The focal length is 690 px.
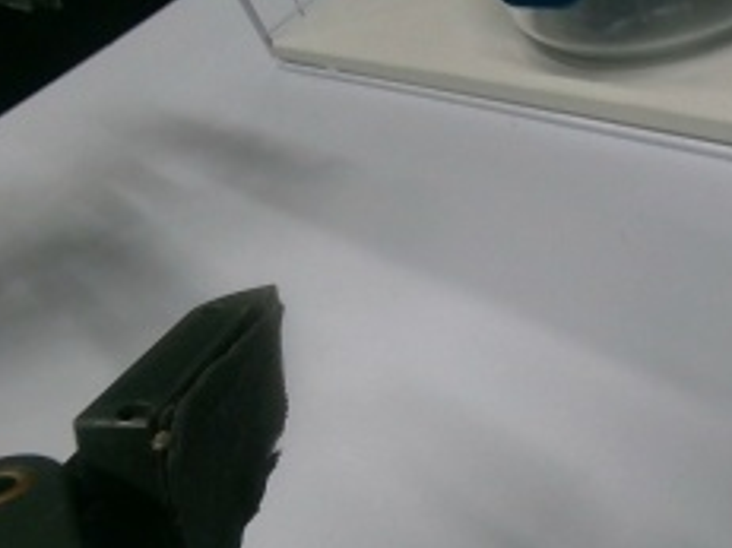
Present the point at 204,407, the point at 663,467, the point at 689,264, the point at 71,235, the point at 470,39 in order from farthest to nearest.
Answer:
the point at 71,235 → the point at 470,39 → the point at 689,264 → the point at 663,467 → the point at 204,407

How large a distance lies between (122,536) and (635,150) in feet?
0.73

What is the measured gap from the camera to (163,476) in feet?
0.22

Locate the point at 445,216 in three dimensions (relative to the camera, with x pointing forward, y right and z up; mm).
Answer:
(259, 30, 21)

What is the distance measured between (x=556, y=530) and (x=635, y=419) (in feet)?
0.12

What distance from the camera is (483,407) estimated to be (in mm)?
193

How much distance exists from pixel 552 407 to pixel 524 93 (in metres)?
0.14

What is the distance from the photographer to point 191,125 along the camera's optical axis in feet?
1.32

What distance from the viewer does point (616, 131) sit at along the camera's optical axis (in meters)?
0.25

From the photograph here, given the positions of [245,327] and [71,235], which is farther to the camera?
[71,235]

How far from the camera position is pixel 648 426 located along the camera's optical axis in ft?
0.55

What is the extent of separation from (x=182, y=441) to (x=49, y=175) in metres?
0.40

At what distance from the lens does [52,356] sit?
0.978 ft

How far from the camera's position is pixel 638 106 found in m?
0.23

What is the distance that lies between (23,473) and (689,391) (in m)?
0.15

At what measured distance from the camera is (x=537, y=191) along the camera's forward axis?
0.810 ft

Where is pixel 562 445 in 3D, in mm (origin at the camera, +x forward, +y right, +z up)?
(174, 51, -45)

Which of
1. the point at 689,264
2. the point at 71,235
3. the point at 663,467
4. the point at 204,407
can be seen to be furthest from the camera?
the point at 71,235

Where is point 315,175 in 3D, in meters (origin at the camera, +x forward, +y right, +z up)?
(0.315, -0.021, 0.044)

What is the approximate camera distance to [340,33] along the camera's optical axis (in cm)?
37.6

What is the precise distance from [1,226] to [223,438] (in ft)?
1.24

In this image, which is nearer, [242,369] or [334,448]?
[242,369]
